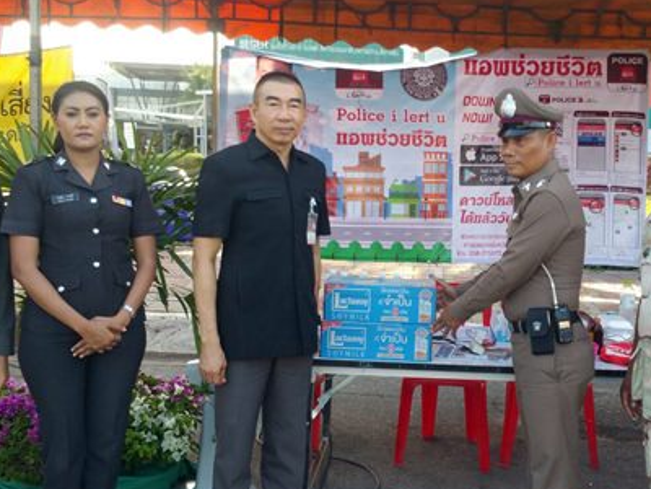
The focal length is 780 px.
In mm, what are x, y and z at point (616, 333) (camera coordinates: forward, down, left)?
(3905, 460, -1504)

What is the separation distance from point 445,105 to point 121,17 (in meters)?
2.26

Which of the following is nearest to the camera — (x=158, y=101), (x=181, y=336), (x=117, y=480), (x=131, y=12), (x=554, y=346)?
(x=554, y=346)

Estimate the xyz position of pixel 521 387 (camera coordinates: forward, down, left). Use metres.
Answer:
(2.92, 0.55, -0.75)

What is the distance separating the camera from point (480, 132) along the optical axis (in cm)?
489

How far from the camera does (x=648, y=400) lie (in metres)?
2.76

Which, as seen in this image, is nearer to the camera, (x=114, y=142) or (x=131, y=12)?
(x=114, y=142)

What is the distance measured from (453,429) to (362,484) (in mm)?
1162

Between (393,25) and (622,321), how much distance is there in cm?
245

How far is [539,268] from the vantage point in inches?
112

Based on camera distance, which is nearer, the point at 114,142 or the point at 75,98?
the point at 75,98

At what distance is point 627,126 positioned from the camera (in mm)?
4797

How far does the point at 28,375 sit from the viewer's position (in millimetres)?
2953

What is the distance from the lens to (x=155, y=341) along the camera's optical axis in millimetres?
8436

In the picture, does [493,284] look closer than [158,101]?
Yes

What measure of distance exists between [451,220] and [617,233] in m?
1.07

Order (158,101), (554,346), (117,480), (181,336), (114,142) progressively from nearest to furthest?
(554,346) < (117,480) < (114,142) < (181,336) < (158,101)

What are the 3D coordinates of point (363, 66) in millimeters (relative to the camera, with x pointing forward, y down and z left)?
(4972, -1131, -248)

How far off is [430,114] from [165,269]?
209 cm

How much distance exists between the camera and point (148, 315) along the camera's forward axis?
9973 mm

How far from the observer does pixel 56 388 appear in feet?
9.58

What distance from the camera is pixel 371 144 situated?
16.4 ft

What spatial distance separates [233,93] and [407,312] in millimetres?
2314
